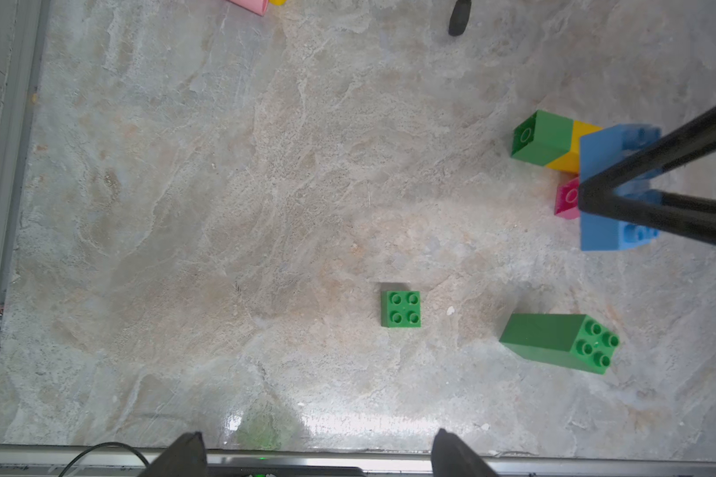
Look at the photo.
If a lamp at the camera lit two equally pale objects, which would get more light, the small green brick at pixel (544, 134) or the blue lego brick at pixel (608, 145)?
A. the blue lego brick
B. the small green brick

A.

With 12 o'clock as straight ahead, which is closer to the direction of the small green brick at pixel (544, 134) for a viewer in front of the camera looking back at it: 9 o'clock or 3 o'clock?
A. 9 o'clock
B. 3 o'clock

A.

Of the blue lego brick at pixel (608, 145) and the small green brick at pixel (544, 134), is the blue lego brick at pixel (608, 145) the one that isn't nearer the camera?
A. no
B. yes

A.

